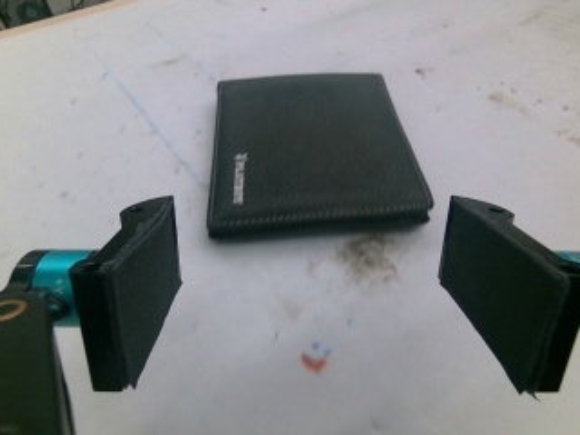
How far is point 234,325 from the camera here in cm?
15.0

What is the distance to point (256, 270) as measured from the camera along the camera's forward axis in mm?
166

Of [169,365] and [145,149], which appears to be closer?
[169,365]

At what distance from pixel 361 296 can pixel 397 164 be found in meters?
0.066

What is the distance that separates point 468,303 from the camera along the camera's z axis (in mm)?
97

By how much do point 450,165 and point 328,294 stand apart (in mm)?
101

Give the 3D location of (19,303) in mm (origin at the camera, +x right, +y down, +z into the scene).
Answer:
(-46, 14, 64)

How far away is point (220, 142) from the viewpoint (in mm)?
200

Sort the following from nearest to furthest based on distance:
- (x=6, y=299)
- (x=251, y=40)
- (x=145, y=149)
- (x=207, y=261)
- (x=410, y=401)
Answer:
(x=6, y=299) < (x=410, y=401) < (x=207, y=261) < (x=145, y=149) < (x=251, y=40)

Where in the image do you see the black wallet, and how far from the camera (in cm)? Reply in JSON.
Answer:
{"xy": [312, 153], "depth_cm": 19.2}

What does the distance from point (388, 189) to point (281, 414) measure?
0.331ft

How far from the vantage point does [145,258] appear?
0.081m

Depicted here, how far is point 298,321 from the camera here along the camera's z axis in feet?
0.494

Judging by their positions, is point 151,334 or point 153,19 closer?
point 151,334

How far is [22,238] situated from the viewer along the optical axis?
0.178 m

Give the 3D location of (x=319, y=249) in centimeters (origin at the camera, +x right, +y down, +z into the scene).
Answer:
(1.3, 1.4, 17.3)

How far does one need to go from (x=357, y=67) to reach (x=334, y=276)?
0.168m

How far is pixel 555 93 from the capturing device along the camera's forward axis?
247 millimetres
